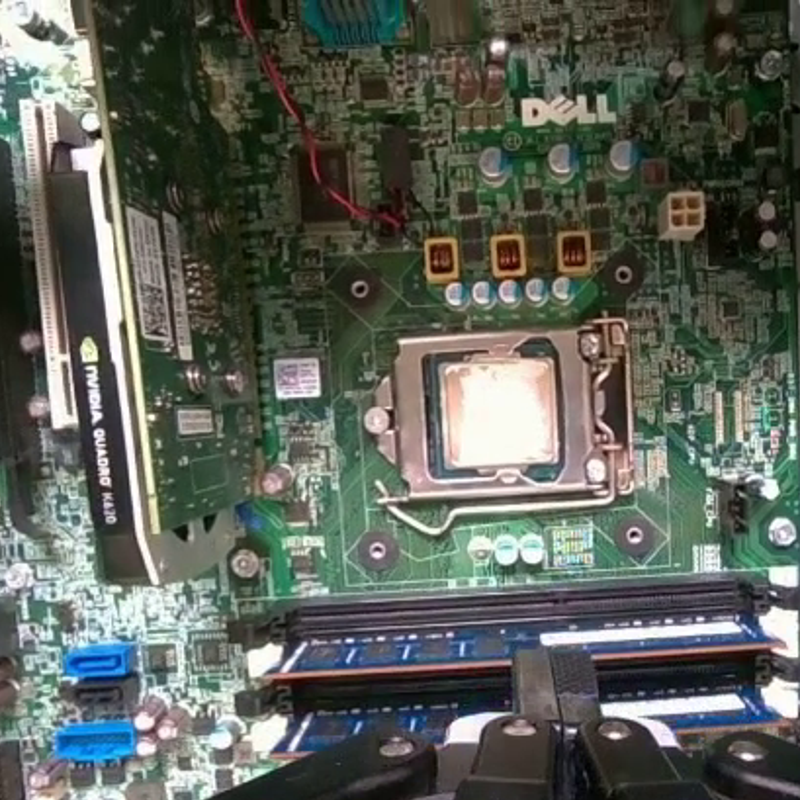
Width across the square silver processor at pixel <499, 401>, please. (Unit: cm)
3.3 centimetres.

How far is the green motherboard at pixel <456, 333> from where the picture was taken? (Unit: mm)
218 millimetres.

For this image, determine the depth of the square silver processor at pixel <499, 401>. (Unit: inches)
8.6 inches.

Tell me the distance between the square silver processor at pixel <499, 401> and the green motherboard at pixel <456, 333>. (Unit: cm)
2.3 centimetres.

